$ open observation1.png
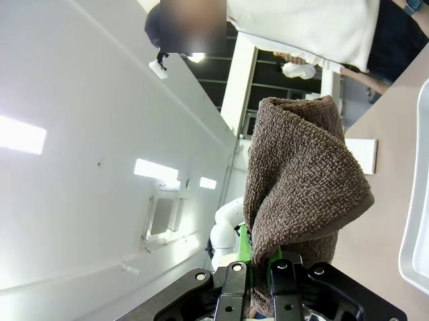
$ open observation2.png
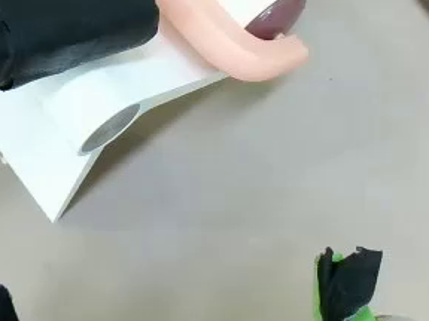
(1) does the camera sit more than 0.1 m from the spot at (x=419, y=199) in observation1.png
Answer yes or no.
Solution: yes
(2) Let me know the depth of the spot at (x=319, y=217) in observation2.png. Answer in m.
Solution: about 0.24 m
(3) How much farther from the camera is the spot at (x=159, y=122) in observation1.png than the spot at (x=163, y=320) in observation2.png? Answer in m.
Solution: 2.63 m
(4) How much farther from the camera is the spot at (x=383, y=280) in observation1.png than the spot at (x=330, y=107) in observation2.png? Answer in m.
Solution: 0.15 m
